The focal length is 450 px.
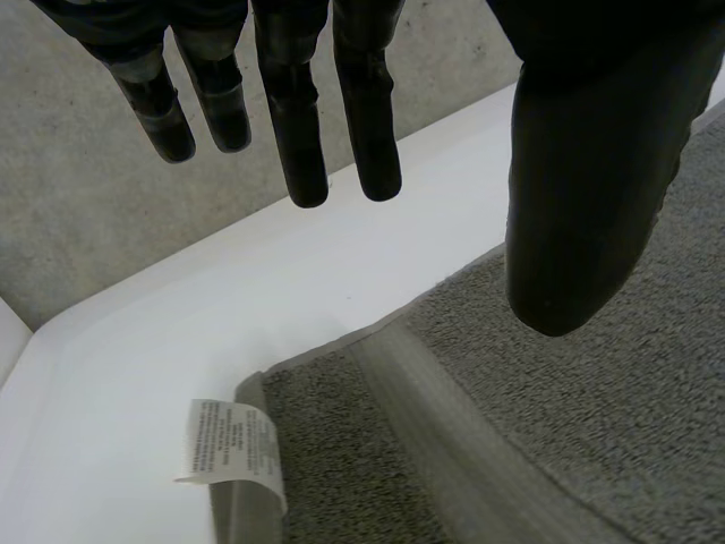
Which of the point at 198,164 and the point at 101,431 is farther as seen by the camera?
the point at 198,164

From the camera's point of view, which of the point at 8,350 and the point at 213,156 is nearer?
the point at 8,350

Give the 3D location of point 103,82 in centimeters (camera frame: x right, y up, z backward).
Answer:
(-31.9, 23.8, -54.0)

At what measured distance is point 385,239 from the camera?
41.2cm

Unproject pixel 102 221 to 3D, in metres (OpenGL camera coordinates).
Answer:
(-0.347, 0.072, -0.586)

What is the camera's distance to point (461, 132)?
0.629m

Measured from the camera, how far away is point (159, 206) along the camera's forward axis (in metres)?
0.609

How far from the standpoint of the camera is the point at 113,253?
602 millimetres

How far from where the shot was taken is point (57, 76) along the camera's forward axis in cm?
52.1

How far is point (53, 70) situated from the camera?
51.8 centimetres

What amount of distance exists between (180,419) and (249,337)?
0.265ft

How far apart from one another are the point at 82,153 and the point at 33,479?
41.1 cm

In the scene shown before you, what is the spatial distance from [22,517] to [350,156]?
57.1 cm

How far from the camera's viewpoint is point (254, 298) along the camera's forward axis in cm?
40.3

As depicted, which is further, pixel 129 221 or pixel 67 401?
pixel 129 221

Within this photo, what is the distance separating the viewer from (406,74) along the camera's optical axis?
0.693 meters

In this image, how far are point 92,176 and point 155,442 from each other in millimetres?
428
